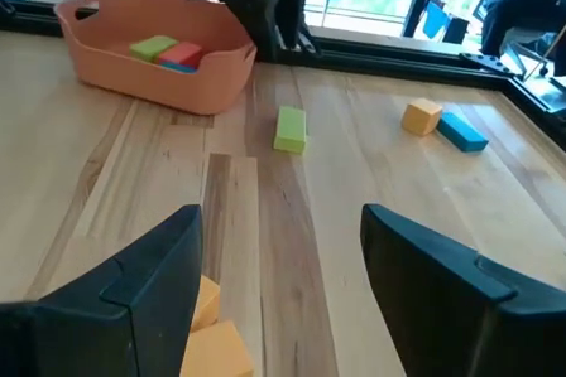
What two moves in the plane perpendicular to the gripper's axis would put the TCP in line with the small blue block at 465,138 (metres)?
Right by 0.222 m; down by 0.086 m.

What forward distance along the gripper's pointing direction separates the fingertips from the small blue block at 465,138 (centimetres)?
32.5 cm.

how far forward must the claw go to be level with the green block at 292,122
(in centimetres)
30.6 cm.

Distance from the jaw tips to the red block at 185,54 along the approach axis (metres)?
0.381 m.

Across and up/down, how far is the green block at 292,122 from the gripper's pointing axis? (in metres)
Right by 0.032 m; down by 0.064 m.

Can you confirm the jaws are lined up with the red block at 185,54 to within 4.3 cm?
Nope.

